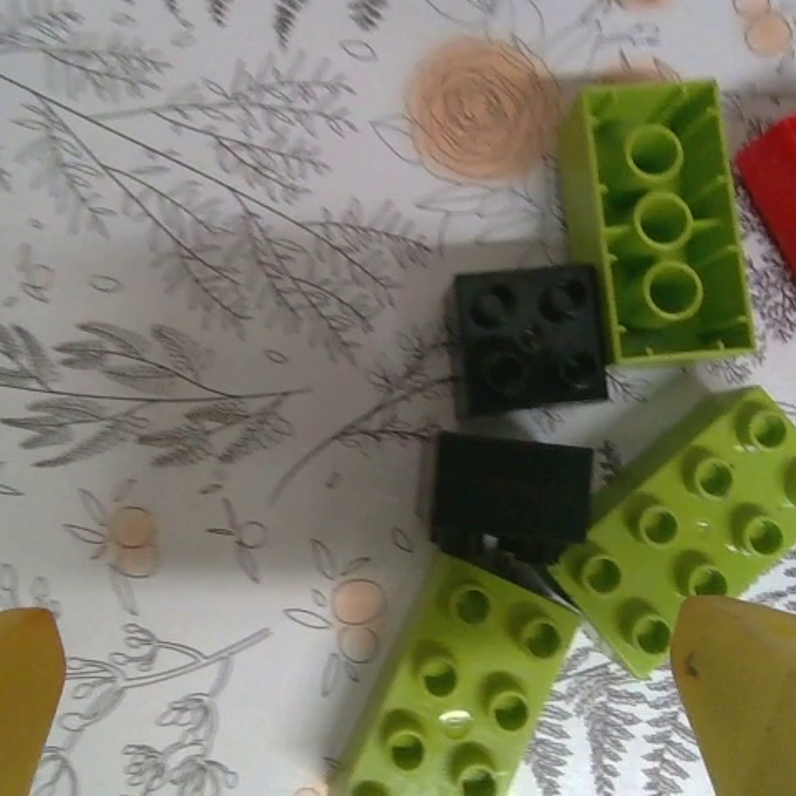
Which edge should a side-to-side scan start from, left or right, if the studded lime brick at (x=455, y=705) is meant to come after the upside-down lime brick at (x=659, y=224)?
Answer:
right
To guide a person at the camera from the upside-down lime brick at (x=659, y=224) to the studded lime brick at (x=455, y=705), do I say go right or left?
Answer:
left
